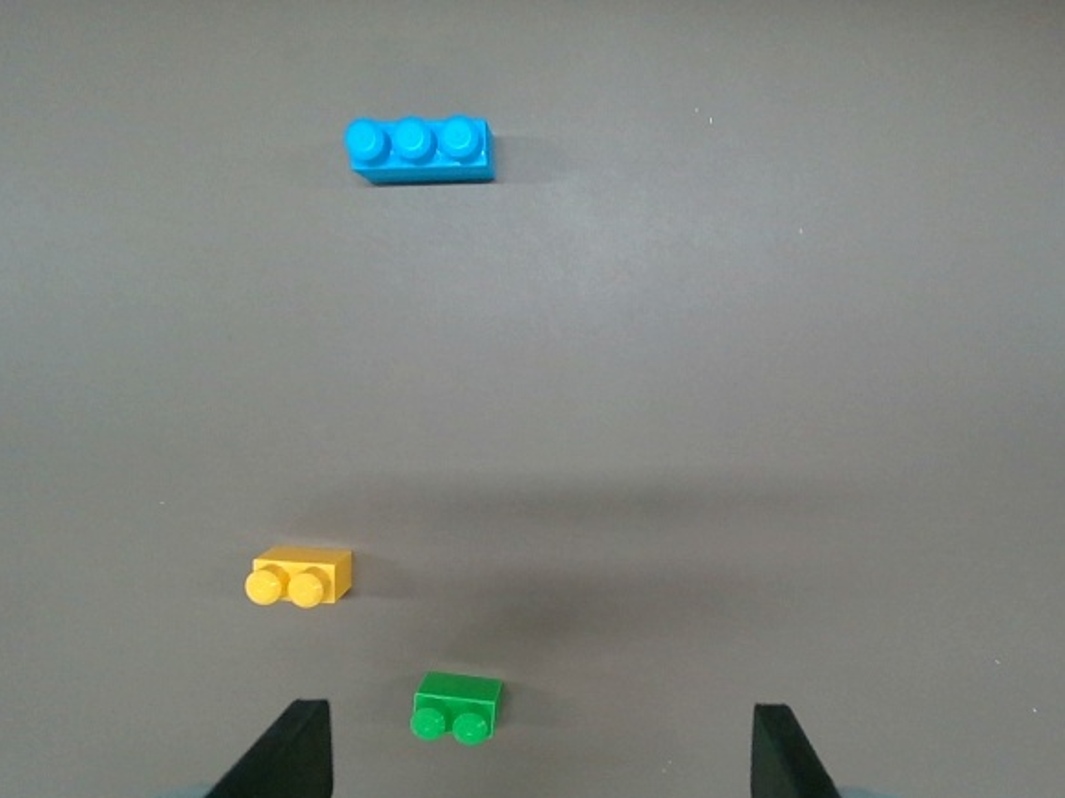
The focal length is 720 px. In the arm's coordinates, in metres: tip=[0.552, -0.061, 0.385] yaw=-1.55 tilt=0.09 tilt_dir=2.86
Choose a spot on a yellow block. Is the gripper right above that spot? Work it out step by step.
Yellow block: pixel (302, 580)
Spot straight below the gripper: (591, 440)
Offset right in the image ≈ -0.212 m
Offset up in the image ≈ -0.093 m
Image right, in the arm's axes = (cos(yaw), sin(yaw)) = (cos(-1.55), sin(-1.55)) = (0.021, -1.000)
Image up, in the arm's axes = (-sin(yaw), cos(yaw)) = (1.000, 0.021)
Move = offset right · image right + offset up · image up = -0.212 · (0.021, -1.000) + (-0.093) · (1.000, 0.021) = (-0.097, 0.210) m
New position = tip + move = (0.552, -0.061) + (-0.097, 0.210) = (0.455, 0.149) m
Length of the move = √((-0.097)² + 0.210²) = 0.231 m
Lined up (within 0.02 m)? 0.231 ≥ 0.02, so no
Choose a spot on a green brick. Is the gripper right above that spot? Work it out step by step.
Green brick: pixel (457, 705)
Spot straight below the gripper: (591, 440)
Offset right in the image ≈ -0.104 m
Offset up in the image ≈ -0.196 m
Image right, in the arm's axes = (cos(yaw), sin(yaw)) = (cos(-1.55), sin(-1.55)) = (0.021, -1.000)
Image up, in the arm's axes = (-sin(yaw), cos(yaw)) = (1.000, 0.021)
Move = offset right · image right + offset up · image up = -0.104 · (0.021, -1.000) + (-0.196) · (1.000, 0.021) = (-0.198, 0.100) m
New position = tip + move = (0.552, -0.061) + (-0.198, 0.100) = (0.354, 0.039) m
Length of the move = √((-0.198)² + 0.100²) = 0.222 m
Lined up (within 0.02 m)? 0.222 ≥ 0.02, so no
